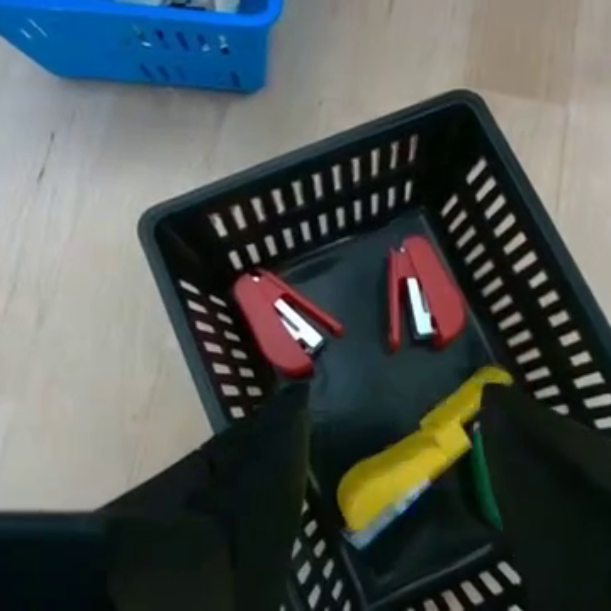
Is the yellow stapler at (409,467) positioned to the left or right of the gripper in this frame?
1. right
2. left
1
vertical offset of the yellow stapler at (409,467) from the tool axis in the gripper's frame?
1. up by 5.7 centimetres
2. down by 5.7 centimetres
2
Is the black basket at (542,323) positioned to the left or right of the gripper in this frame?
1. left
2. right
2
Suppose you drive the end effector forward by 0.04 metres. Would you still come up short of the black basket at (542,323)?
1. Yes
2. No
1
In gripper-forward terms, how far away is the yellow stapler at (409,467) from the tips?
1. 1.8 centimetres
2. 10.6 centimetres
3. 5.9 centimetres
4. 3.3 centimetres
3
